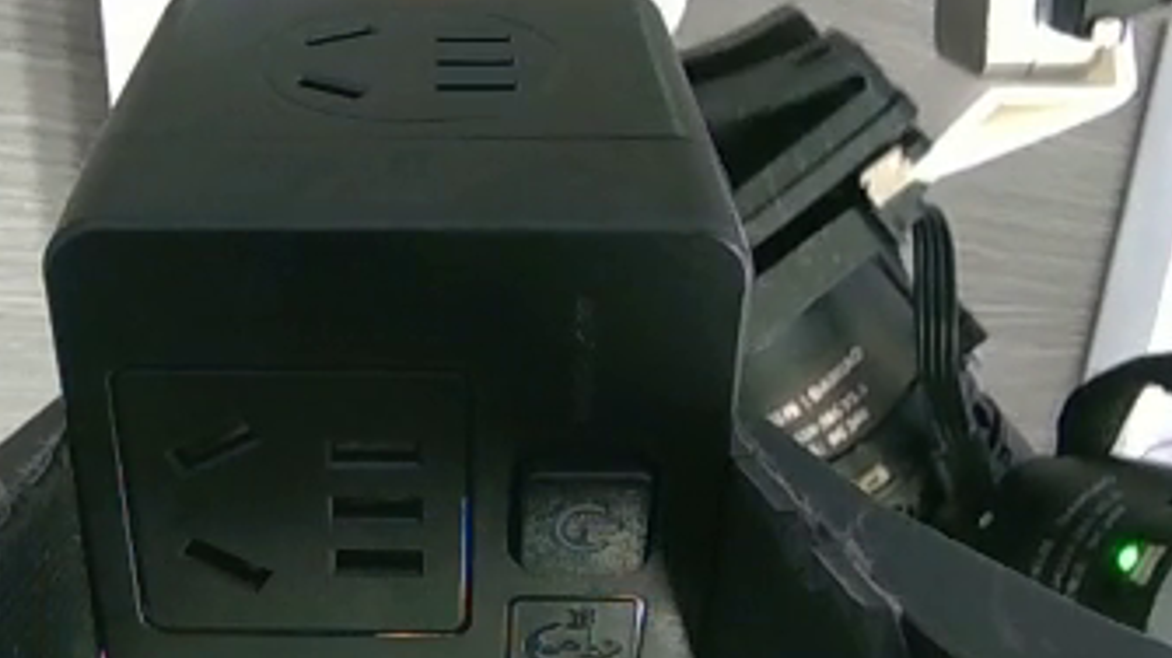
Q: True or false: the socket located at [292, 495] is not larger than the black cube adapter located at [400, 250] in real life?
A: true
Q: If x were measured leftward from the right edge, which of the socket and the image centre would have the higher x, the object or the centre?
A: the object
Q: If a sorter got both items wrong, which would it have put in the 'small' bin: the socket or the black cube adapter?
A: the black cube adapter
